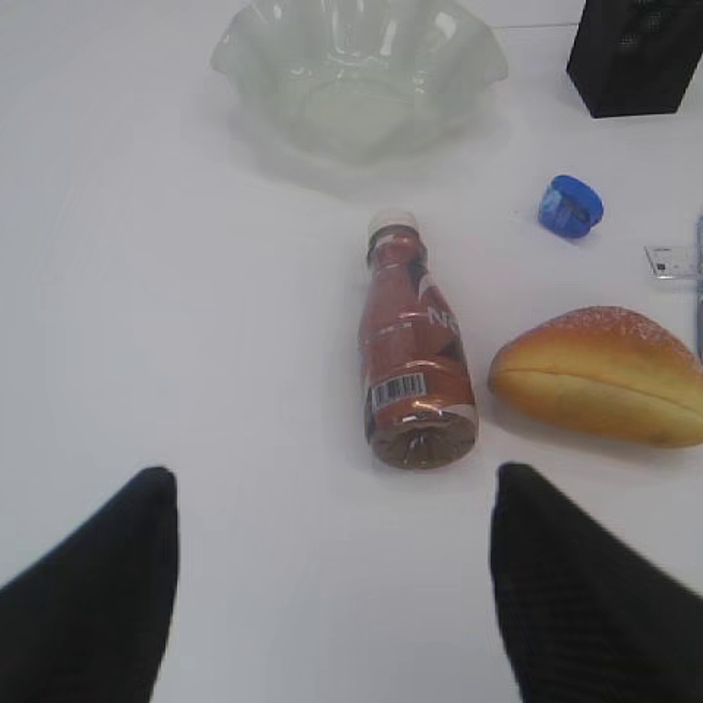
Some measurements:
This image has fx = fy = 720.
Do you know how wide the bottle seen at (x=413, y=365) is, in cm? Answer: Looks like 5.5 cm.
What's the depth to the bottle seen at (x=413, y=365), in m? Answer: Approximately 0.358 m.
